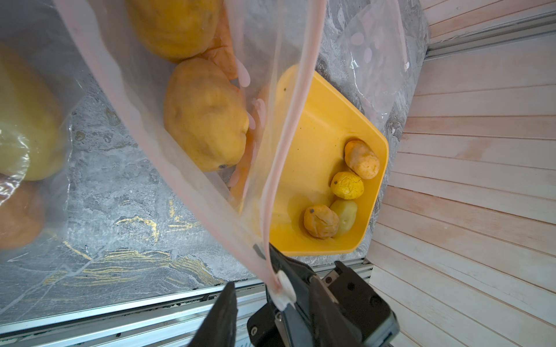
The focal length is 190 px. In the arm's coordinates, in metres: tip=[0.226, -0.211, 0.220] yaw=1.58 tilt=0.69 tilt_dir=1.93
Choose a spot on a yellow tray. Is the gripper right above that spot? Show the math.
Yellow tray: pixel (333, 123)
Spot straight below the gripper: (176, 186)
Gap right in the picture ≈ 0.292 m
Gap up in the picture ≈ 0.072 m
Picture right, in the arm's axes = (cos(yaw), sin(yaw)) = (cos(1.58), sin(1.58)) = (-0.009, 1.000)
Picture up, in the arm's axes = (-sin(yaw), cos(yaw)) = (-1.000, -0.009)
Move = gap right × picture right + gap up × picture up = 0.292 × (-0.009, 1.000) + 0.072 × (-1.000, -0.009) = (-0.075, 0.291) m
Target = tip + move = (0.226, -0.211) + (-0.075, 0.291) = (0.151, 0.080) m
Distance to move = √((-0.075)² + 0.291²) = 0.301 m
Lined up (within 0.02 m)? 0.301 ≥ 0.02, so no
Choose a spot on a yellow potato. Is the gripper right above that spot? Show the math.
Yellow potato: pixel (205, 113)
Spot straight below the gripper: (176, 186)
Gap right in the picture ≈ 0.008 m
Gap up in the picture ≈ 0.080 m
Picture right, in the arm's axes = (cos(yaw), sin(yaw)) = (cos(1.58), sin(1.58)) = (-0.009, 1.000)
Picture up, in the arm's axes = (-sin(yaw), cos(yaw)) = (-1.000, -0.009)
Move = gap right × picture right + gap up × picture up = 0.008 × (-0.009, 1.000) + 0.080 × (-1.000, -0.009) = (-0.080, 0.007) m
Target = tip + move = (0.226, -0.211) + (-0.080, 0.007) = (0.146, -0.204) m
Distance to move = √((-0.080)² + 0.007²) = 0.080 m
Lined up (within 0.02 m)? 0.080 ≥ 0.02, so no
